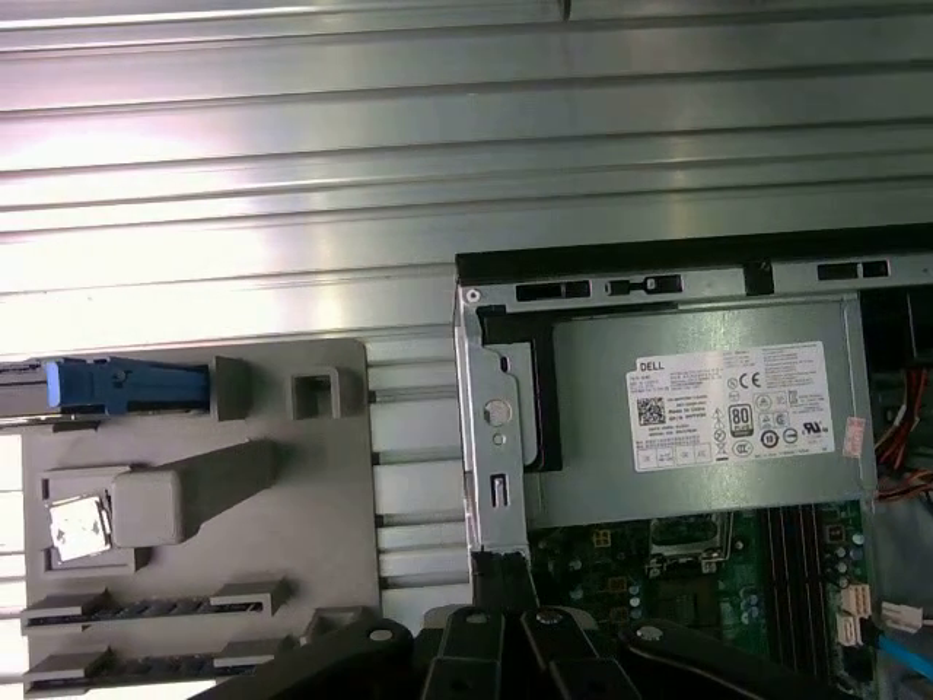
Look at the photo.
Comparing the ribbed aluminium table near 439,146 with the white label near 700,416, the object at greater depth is the ribbed aluminium table.
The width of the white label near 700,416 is 0.04 m.
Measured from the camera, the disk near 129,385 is 0.25 m away.
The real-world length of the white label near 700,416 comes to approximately 0.08 m.
